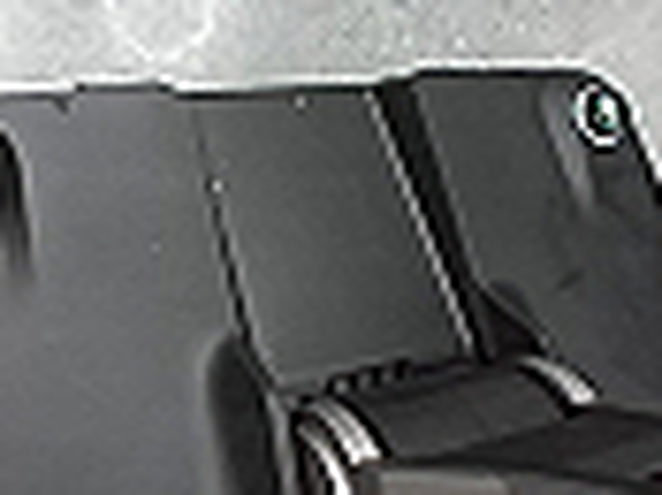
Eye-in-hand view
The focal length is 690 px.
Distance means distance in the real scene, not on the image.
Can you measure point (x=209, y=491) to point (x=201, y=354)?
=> 82 mm.
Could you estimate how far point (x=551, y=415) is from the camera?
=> 413 mm.
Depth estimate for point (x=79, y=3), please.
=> 760 mm.
